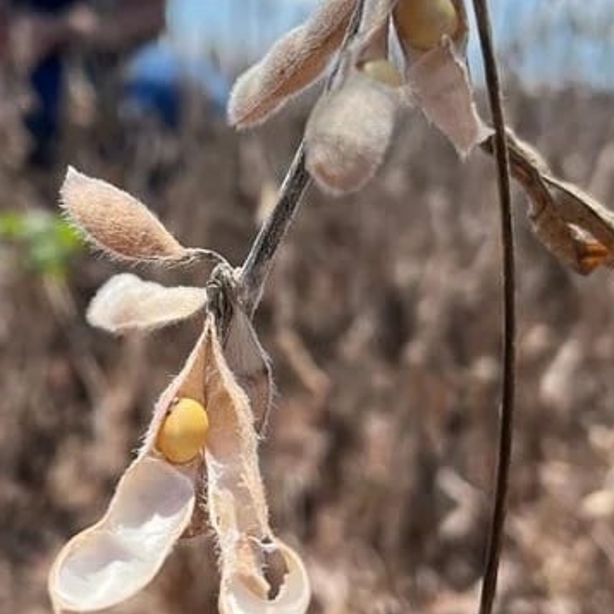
Q: What's the depth of the tan pod husk seen at (245, 518) in this frame (inches)? Just the number.
A: 12.7
Q: How far back from the lens is the open soybean pod seen at (136, 513) (inches)? Just the number.
A: 12.8
Q: The tan pod husk seen at (245, 518) from the open soybean pod seen at (136, 513), distance (inches)? Just the number.
A: 0.6
Q: does pixel (79, 563) exceed 23 inches in distance from the camera
A: no
